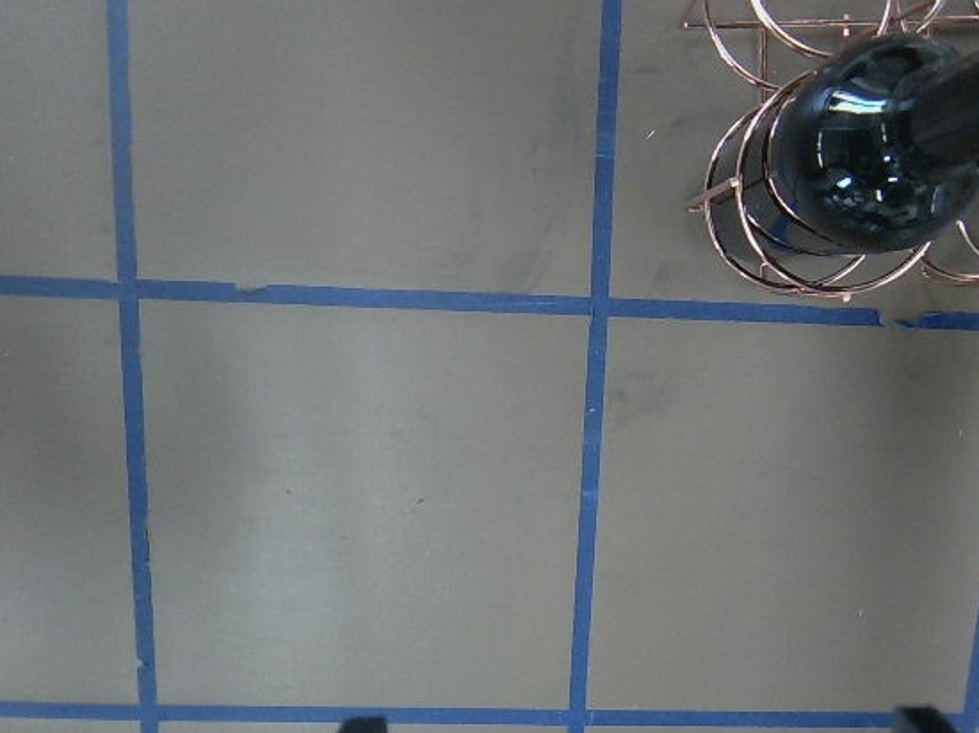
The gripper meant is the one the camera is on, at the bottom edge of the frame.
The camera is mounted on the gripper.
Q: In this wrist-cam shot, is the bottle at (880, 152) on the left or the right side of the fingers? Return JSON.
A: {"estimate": "right"}
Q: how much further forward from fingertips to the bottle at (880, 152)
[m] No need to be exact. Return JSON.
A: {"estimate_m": 0.11}
